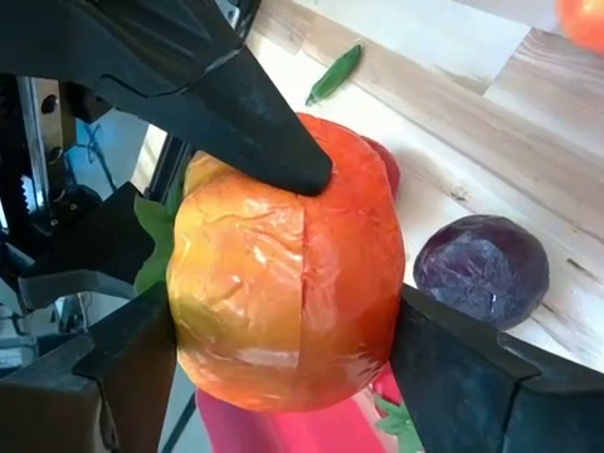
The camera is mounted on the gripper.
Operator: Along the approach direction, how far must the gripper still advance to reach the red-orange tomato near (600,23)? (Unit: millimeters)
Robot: Approx. 99 mm.
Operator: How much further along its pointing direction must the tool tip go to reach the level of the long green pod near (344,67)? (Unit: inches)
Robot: 10.9 in along the approach axis.
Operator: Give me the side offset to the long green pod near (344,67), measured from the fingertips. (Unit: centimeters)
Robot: From here, 7.5 cm right.
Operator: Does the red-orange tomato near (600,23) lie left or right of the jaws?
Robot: Easy: right.
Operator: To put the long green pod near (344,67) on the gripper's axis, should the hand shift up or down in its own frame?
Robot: It's up in the gripper's frame.
